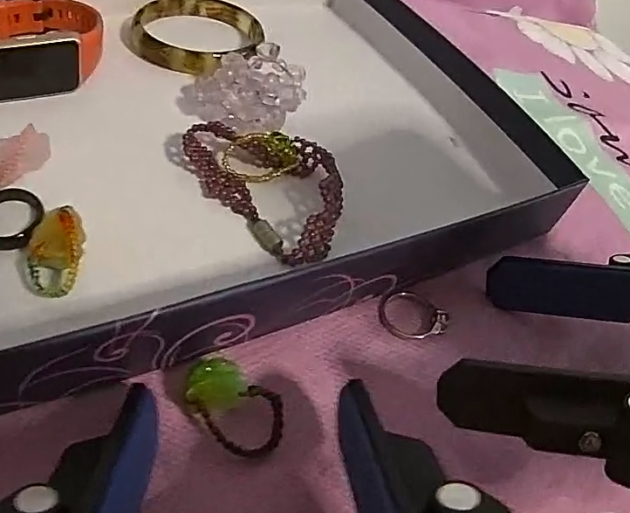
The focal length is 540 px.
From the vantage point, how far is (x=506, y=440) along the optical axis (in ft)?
0.48

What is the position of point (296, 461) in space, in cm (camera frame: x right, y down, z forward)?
(-0.4, 5.1, 12.7)

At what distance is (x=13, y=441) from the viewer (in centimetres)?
10.7

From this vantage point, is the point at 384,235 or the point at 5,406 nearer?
the point at 5,406

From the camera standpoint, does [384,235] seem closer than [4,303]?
No

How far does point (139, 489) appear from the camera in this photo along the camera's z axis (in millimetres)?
92

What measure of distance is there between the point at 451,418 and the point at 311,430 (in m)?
0.04

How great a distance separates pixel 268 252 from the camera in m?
0.16

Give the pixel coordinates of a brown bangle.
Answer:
[197,34]

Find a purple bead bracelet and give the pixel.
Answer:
[285,195]

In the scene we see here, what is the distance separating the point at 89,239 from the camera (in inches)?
5.81

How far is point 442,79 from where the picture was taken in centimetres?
24.5

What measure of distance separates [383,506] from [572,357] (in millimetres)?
127

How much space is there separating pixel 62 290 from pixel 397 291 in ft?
0.33

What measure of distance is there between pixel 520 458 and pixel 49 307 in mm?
142

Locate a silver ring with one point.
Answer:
(412,315)

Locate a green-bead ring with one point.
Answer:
[234, 404]

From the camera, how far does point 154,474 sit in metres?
0.11

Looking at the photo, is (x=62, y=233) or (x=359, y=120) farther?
(x=359, y=120)

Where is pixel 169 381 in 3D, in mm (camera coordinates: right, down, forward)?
(-36, 32, 130)

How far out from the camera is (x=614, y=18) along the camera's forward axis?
621 mm

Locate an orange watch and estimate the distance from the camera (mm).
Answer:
(19,54), 163 mm
